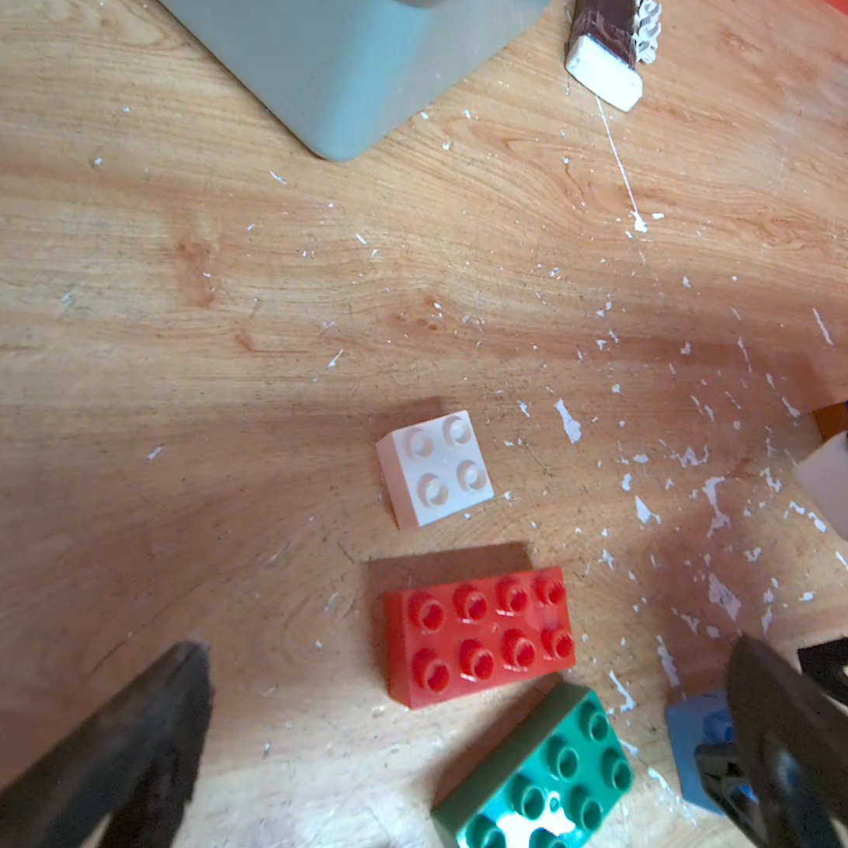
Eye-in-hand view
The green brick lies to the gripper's right.
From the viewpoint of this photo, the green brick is 16 centimeters away.
